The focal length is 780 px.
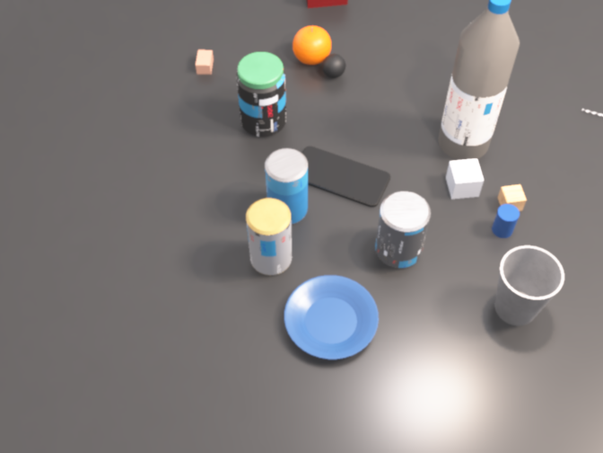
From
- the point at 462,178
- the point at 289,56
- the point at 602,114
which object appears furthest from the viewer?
the point at 289,56

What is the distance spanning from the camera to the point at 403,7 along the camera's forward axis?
1582 mm

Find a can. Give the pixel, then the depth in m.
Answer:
[288, 181], 1.186 m

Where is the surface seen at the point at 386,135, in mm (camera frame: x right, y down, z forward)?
(150, -161, 1392)

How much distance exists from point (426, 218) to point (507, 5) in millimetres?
322

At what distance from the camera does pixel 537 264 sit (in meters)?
1.153

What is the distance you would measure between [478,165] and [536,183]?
113mm

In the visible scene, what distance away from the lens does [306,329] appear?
46.12 inches

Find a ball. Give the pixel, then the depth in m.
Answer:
[334,66], 1.437 m

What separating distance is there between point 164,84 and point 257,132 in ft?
0.738

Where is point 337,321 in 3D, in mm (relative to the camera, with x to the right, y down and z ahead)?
(55, 143, 1180)

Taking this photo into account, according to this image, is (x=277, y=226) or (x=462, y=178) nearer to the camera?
(x=277, y=226)

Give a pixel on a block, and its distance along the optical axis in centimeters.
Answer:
(204,62), 146.5 centimeters

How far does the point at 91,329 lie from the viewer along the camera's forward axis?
1177 millimetres

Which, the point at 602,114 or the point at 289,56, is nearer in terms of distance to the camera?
the point at 602,114

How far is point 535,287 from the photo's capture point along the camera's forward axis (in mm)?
1182

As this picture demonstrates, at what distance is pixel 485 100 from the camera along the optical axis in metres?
1.235

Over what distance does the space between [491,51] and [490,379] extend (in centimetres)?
47.7

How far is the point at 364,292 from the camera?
119.2cm

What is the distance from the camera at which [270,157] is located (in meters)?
1.207
